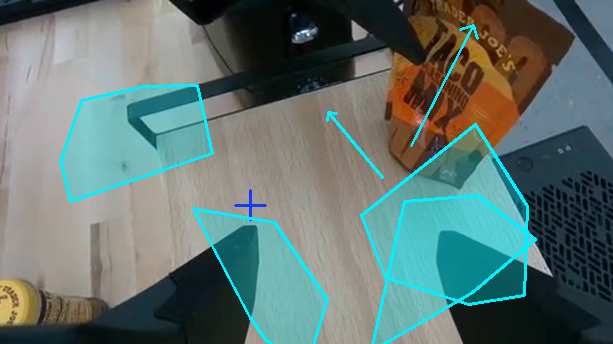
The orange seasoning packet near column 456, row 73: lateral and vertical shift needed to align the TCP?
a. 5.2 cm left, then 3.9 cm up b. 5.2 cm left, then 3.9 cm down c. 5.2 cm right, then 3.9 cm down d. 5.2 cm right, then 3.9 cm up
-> d
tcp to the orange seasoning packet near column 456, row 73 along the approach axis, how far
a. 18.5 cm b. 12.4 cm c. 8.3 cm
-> c
